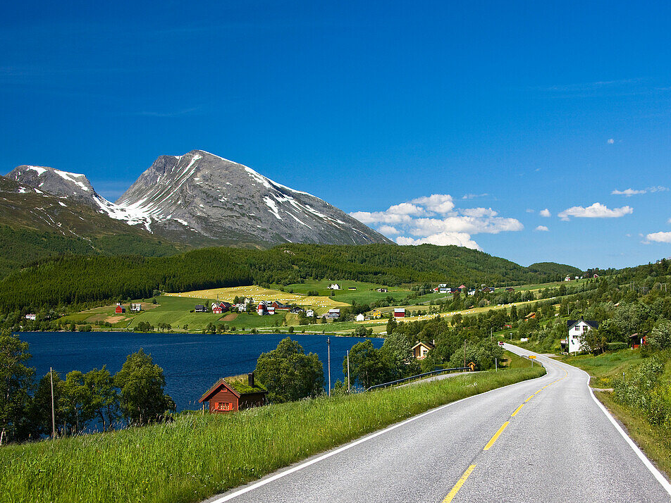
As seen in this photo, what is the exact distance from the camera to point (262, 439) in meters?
11.1

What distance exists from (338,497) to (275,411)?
823cm

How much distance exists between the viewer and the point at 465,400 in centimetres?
2198

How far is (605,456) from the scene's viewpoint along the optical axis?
10.8 meters

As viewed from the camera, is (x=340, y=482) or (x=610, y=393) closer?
(x=340, y=482)

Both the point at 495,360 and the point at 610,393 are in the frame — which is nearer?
the point at 610,393

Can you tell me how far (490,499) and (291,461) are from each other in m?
4.10

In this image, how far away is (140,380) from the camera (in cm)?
5074

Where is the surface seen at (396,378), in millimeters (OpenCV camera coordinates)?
(9155, 19134, 76827)

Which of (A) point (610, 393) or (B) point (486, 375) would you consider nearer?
(A) point (610, 393)

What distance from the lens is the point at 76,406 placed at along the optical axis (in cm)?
4890

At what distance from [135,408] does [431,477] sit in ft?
161

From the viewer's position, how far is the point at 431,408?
62.8ft

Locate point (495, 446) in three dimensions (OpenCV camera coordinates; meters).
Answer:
(3.57, 4.38, 11.43)

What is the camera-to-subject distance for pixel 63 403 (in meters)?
47.3

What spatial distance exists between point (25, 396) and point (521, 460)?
1894 inches

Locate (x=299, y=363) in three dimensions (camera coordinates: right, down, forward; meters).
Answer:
(-4.41, 14.02, 63.84)

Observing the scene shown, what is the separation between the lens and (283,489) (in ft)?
26.5

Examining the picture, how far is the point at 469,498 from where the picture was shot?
7659 mm

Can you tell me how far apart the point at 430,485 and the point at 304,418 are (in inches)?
235

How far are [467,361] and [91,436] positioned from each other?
221 ft

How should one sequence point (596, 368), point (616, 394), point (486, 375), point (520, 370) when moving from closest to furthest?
point (616, 394), point (486, 375), point (520, 370), point (596, 368)

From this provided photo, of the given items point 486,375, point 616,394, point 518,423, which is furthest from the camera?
point 486,375
